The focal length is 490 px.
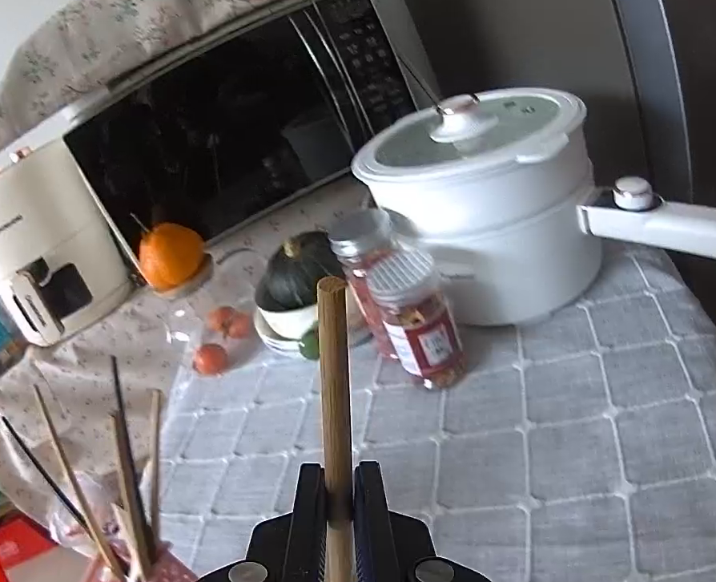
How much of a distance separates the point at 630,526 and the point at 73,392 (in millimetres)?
781

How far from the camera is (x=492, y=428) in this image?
38.1 centimetres

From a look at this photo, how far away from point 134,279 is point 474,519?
2.104 feet

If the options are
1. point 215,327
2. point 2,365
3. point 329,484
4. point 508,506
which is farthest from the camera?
point 2,365

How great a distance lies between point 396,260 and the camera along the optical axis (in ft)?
1.36

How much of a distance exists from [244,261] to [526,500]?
46.5 cm

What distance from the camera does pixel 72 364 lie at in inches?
27.15

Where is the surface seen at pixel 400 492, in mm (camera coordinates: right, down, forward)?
(34, 157, 365)

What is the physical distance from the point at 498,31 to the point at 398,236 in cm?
44.6

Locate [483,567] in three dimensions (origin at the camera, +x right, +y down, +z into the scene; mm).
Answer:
(86, 182, 285)

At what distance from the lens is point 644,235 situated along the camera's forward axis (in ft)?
1.20

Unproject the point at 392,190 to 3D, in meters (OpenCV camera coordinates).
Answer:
(0.030, -0.087, 0.422)

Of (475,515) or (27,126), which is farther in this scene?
(27,126)

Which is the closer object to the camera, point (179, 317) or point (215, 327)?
point (179, 317)

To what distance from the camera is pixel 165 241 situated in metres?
0.53

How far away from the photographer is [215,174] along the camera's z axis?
0.63 m

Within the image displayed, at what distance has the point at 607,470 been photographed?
1.003 feet

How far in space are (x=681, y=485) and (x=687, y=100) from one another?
0.40m

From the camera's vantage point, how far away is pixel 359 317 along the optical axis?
19.86 inches

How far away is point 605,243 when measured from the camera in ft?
1.67

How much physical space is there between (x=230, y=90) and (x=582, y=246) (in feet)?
1.50

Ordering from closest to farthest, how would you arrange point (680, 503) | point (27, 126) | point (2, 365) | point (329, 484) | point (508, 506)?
point (329, 484), point (680, 503), point (508, 506), point (27, 126), point (2, 365)

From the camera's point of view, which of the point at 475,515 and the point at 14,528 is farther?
the point at 14,528
